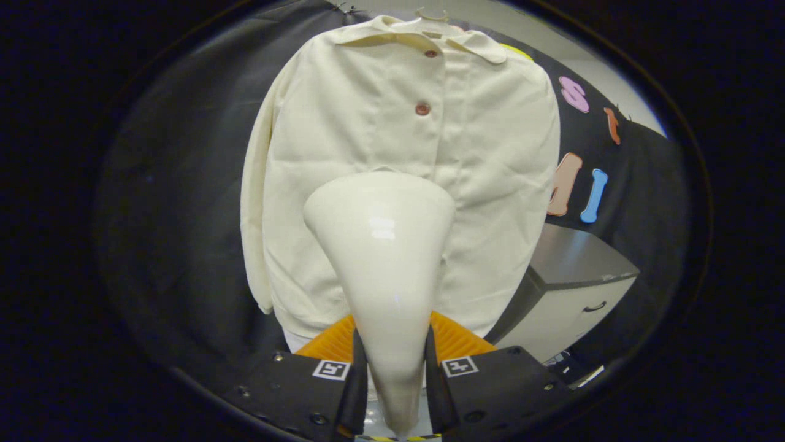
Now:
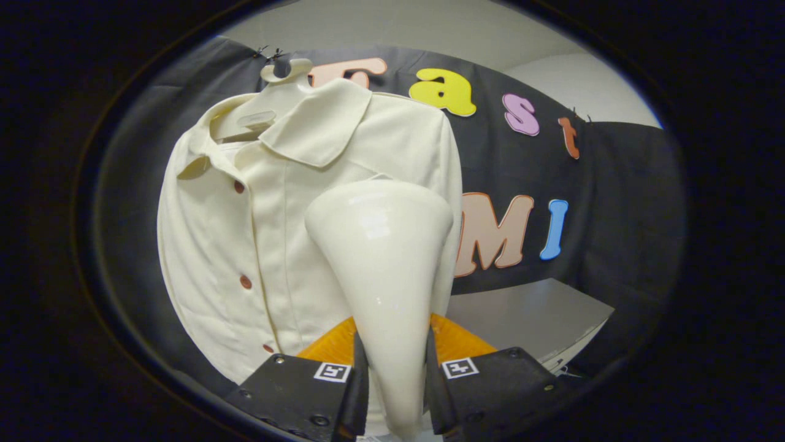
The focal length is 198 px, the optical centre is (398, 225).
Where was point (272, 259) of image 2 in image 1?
[459, 92]
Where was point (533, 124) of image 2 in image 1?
[584, 104]
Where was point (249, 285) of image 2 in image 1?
[424, 107]
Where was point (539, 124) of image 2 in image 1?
[589, 106]
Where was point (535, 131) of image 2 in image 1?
[585, 110]
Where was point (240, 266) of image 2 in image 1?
[420, 91]
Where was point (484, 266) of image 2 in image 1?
hidden
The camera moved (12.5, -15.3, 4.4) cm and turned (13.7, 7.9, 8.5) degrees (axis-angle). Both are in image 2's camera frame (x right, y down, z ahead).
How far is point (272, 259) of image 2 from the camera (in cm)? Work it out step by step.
In image 1: (459, 92)
Lens distortion: too large to triangulate
Depth by eye: about 14.1 cm
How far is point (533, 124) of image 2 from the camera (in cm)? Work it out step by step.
In image 1: (584, 104)
Lens distortion: too large to triangulate
Depth by eye: about 55.8 cm
